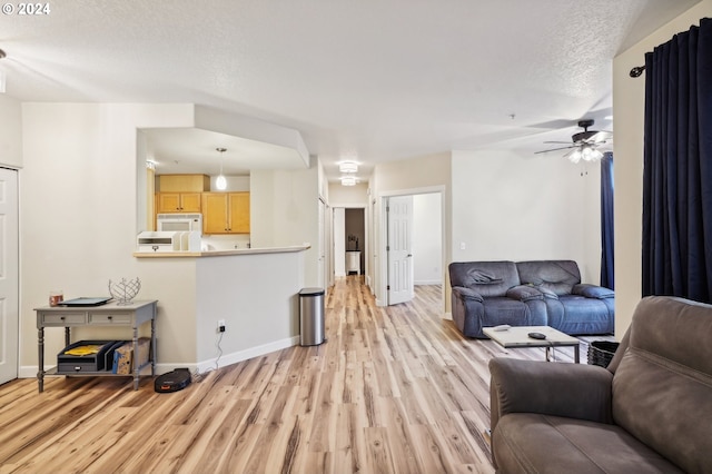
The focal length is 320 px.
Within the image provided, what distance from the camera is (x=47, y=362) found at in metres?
3.18

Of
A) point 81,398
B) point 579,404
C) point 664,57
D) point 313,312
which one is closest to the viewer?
point 579,404

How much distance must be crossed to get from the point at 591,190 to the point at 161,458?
6343mm

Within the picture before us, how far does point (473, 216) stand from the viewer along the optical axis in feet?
17.3

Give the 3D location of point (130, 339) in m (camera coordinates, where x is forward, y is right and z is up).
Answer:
(3.18, -2.21, -1.01)

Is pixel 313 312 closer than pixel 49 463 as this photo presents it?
No

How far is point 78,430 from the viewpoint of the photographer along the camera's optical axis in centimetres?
231

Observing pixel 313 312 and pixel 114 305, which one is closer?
pixel 114 305

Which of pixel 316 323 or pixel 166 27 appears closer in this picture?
pixel 166 27

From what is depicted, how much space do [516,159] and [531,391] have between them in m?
4.54

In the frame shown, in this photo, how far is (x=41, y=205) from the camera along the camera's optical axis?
3.16 metres

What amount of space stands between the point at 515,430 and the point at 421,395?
1399 mm

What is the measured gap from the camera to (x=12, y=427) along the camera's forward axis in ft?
7.66

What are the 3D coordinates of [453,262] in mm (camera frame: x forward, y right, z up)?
(5281, 1583, -407)

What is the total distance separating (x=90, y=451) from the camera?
2.07 meters

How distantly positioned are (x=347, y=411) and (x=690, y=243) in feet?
8.01

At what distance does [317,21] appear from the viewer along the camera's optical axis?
2.00 metres

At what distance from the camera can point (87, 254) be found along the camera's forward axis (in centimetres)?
319

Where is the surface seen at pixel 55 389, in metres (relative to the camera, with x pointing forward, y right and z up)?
(2.92, -2.71, -1.38)

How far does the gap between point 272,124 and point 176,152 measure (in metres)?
1.48

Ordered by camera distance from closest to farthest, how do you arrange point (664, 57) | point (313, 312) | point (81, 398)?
1. point (664, 57)
2. point (81, 398)
3. point (313, 312)

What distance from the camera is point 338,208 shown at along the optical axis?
985cm

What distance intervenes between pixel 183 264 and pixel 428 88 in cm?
289
